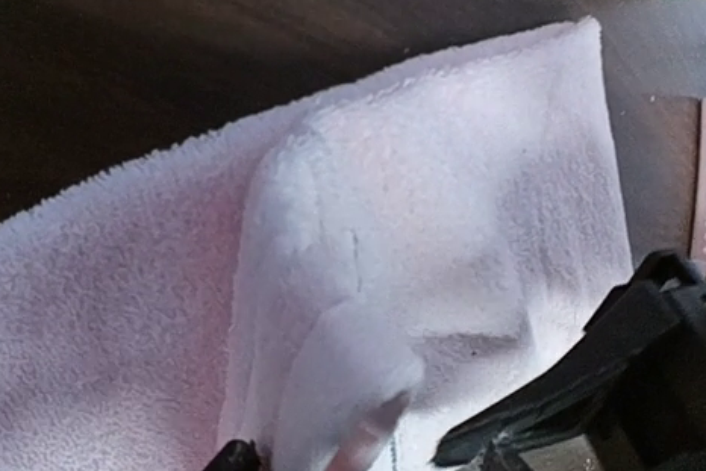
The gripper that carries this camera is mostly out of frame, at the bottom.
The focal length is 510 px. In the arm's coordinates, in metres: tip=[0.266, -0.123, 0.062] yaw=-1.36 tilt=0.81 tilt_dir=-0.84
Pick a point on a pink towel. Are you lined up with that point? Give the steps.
Pink towel: pixel (462, 197)
Spot straight below the gripper: (236, 386)
Error right in the image ≈ 0.087 m
Error up in the image ≈ 0.051 m
Image right, in the arm's axes = (cos(yaw), sin(yaw)) = (cos(-1.36), sin(-1.36)) = (0.209, -0.978)
Image up, in the arm's axes = (-sin(yaw), cos(yaw)) = (0.978, 0.209)
Move = error right × image right + error up × image up = 0.087 × (0.209, -0.978) + 0.051 × (0.978, 0.209) = (0.068, -0.074) m
Target = tip + move = (0.266, -0.123) + (0.068, -0.074) = (0.334, -0.197) m
Distance to move = √(0.068² + (-0.074)²) = 0.100 m
Lined up (within 0.02 m)? 0.100 ≥ 0.02, so no
